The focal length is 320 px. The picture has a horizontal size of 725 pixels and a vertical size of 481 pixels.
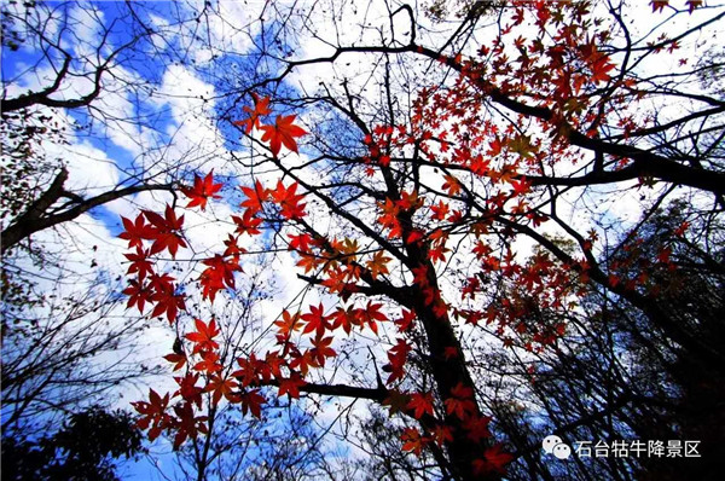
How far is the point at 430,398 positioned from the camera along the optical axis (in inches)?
114

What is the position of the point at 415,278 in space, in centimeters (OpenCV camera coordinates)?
(69, 50, 418)

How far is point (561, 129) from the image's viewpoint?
8.52 ft

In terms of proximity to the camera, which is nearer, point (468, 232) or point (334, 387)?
point (468, 232)

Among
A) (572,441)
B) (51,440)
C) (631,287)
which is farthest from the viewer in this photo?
(51,440)

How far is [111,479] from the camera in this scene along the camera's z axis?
23.5 feet

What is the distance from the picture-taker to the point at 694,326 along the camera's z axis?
3.81 m

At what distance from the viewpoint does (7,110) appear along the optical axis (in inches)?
190

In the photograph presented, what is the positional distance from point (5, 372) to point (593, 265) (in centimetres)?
952

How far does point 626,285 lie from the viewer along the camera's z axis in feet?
12.4

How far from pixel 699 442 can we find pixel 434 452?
4.59ft

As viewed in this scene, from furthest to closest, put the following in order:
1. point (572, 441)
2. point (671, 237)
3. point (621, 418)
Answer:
point (671, 237), point (572, 441), point (621, 418)

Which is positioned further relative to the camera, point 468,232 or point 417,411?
point 417,411

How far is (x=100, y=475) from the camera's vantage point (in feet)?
23.0

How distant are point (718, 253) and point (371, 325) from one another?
6588mm

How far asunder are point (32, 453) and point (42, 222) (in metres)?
4.38

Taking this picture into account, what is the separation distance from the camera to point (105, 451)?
7.14 metres

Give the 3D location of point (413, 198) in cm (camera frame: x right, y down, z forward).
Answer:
(51, -42, 319)

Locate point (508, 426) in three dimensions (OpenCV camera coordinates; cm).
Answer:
(101, 129, 222)

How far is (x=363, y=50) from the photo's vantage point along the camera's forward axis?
14.8ft

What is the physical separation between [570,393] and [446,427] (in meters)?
1.30

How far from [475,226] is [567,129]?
118 centimetres

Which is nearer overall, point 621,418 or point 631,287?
point 621,418
